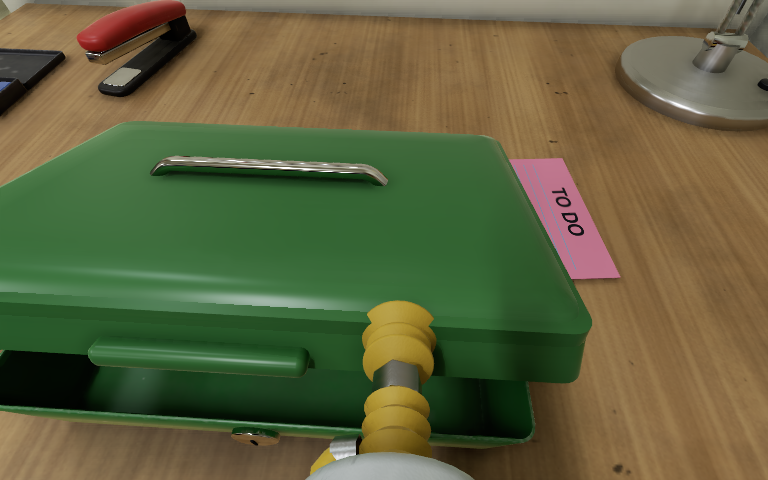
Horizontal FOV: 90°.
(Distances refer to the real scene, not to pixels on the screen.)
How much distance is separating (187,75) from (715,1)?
660mm

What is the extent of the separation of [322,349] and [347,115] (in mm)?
314

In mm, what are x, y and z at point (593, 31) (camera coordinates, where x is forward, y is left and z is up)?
(509, -276, 275)

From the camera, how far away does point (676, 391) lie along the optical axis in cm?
22.6

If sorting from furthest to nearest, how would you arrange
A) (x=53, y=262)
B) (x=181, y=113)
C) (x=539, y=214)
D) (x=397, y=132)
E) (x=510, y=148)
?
(x=181, y=113)
(x=510, y=148)
(x=539, y=214)
(x=397, y=132)
(x=53, y=262)

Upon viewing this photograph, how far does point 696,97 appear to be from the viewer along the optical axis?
0.382 metres

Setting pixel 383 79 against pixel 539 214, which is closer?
pixel 539 214

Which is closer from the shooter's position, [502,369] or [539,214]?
[502,369]

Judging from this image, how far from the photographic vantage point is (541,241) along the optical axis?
0.481 ft

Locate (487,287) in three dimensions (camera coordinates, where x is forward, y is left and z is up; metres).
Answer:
(0.122, -0.033, -0.015)

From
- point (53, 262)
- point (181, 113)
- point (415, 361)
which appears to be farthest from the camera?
point (181, 113)

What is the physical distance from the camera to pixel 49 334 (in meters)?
0.126

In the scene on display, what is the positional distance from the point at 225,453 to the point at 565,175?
323 millimetres

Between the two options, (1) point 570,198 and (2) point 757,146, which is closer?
(1) point 570,198

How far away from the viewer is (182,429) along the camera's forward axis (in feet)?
0.697

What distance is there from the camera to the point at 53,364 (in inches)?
8.19

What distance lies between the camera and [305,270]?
4.98 inches

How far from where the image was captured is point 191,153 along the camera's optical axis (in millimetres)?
202

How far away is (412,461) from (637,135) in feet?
1.369

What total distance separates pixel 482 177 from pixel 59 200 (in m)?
0.184

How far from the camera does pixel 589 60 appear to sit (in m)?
0.463

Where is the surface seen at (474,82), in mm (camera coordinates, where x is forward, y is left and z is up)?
(431, -101, 176)

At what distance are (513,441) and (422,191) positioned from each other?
0.113m
